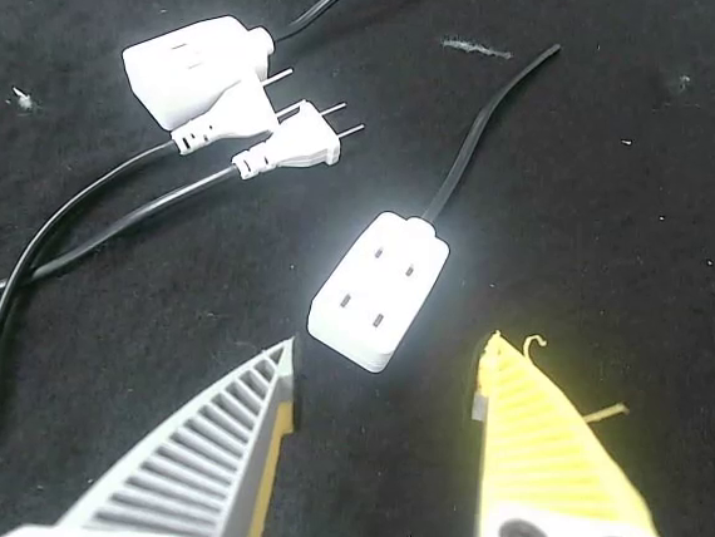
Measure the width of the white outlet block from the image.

Best guess: 2.9 cm.

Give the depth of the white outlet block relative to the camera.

Approximately 18.0 cm.

